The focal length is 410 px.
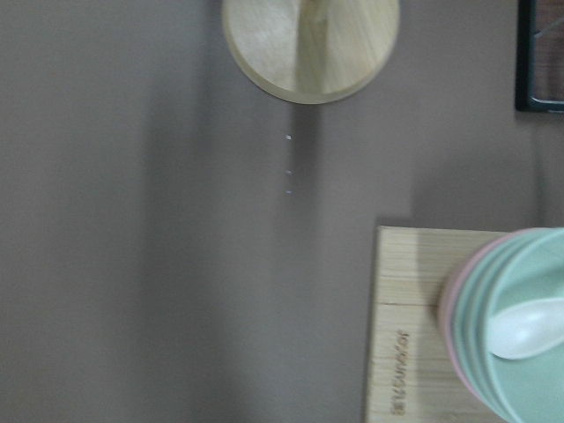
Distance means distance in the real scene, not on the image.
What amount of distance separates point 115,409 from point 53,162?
0.692 ft

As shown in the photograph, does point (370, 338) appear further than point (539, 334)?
Yes

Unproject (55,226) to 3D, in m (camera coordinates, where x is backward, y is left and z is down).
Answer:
(-0.338, 0.189, 0.014)

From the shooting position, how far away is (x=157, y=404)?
1.107 feet

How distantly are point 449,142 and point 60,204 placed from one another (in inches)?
13.22

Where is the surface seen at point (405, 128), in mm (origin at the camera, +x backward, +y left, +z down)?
(-355, -107, -71)

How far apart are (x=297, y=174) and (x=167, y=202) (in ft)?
0.367

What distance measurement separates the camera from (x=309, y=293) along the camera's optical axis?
1.134 ft

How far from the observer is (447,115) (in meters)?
0.357

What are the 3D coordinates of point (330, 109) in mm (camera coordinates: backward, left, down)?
(-352, -41, -87)

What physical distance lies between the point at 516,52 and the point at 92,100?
0.371m

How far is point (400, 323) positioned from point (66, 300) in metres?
0.276

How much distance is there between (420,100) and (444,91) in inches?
0.91

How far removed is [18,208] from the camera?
1.106 ft

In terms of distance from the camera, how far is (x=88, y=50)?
344mm

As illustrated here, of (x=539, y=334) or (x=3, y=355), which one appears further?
(x=3, y=355)

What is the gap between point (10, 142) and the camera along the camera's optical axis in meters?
0.338

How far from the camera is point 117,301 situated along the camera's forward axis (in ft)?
1.110

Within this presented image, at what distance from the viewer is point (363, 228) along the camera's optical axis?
1.146 feet

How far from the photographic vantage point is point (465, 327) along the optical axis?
0.248m
